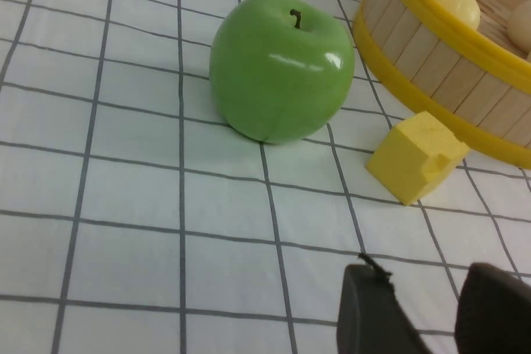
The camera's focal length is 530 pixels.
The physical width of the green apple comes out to 7.8 centimetres.
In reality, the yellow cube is 4.8 centimetres wide.
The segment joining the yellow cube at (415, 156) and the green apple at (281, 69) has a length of 9.1 centimetres.
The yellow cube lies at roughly 28.9 centimetres from the camera.
